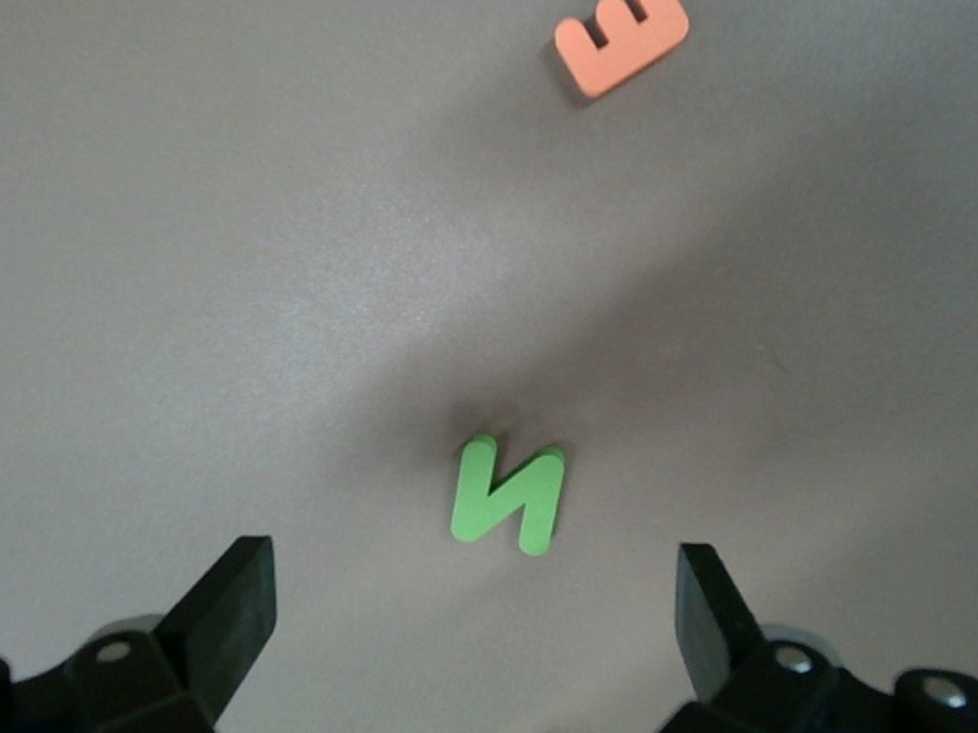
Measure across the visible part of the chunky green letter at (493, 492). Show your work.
Real size ≈ 3.0 cm
Edge pixels: (457, 486), (558, 503)
Size in the image = √((558 - 457)² + (503 - 486)²) = 102 px
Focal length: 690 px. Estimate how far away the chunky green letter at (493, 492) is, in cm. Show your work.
Depth = focal length · real size / size in the image = 690 · 3.0 / 102 = 20.3 cm
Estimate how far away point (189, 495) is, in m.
0.215
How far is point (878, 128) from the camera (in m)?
0.183
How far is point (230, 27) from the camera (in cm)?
19.0
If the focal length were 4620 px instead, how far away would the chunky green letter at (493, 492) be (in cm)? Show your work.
Depth = focal length · real size / size in the image = 4620 · 3.0 / 102 = 135.9 cm
